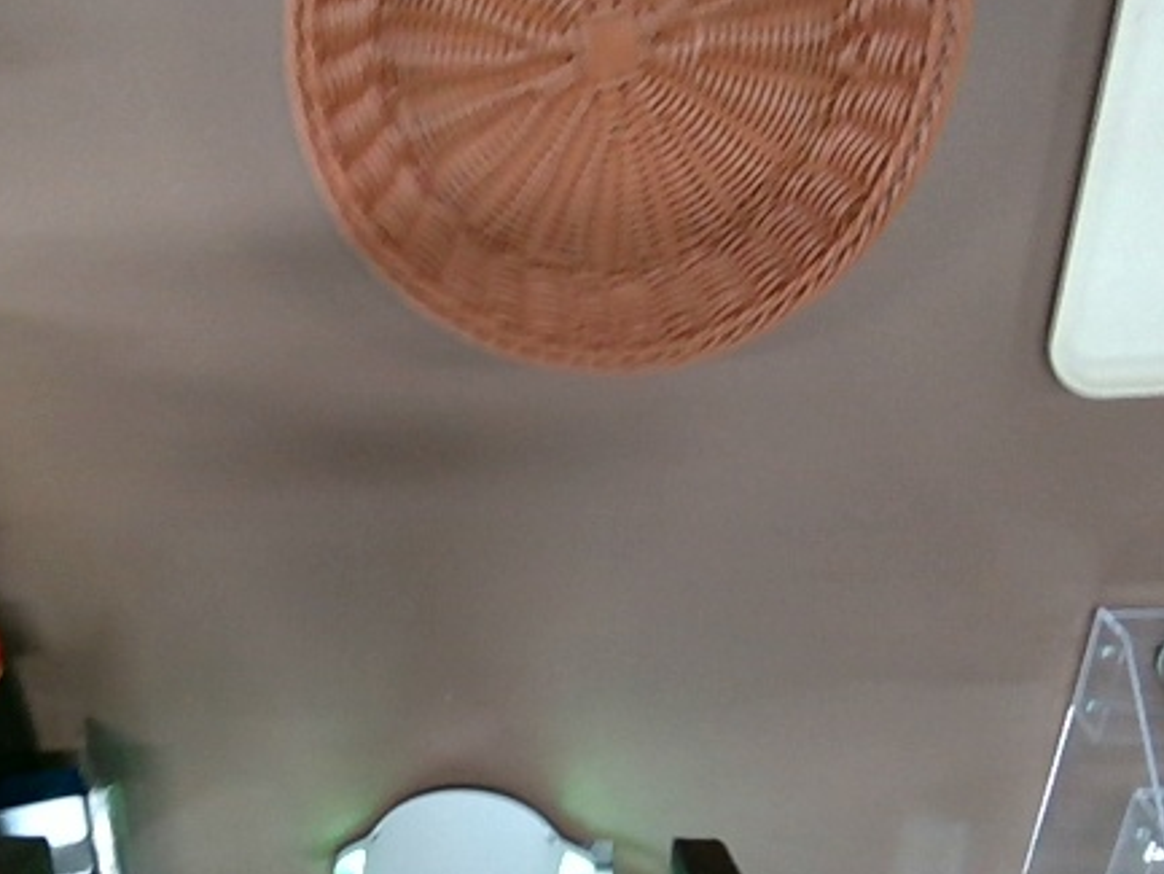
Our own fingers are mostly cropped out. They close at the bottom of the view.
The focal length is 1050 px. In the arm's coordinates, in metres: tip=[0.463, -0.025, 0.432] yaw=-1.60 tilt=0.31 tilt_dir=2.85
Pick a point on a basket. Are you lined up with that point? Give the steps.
Basket: pixel (627, 90)
Where the gripper would land: (484, 253)
Error right in the image: about 0.068 m
Error up in the image: about 0.078 m
Image right, in the arm's axes = (cos(yaw), sin(yaw)) = (cos(-1.60), sin(-1.60)) = (-0.029, -1.000)
Image up, in the arm's axes = (-sin(yaw), cos(yaw)) = (1.000, -0.029)
Move = error right * image right + error up * image up = 0.068 * (-0.029, -1.000) + 0.078 * (1.000, -0.029) = (0.076, -0.070) m
New position = tip + move = (0.463, -0.025) + (0.076, -0.070) = (0.539, -0.095) m
Distance to move = sqrt(0.076^2 + (-0.070)^2) = 0.103 m
Lined up (within 0.02 m)? 0.103 >= 0.02, so no
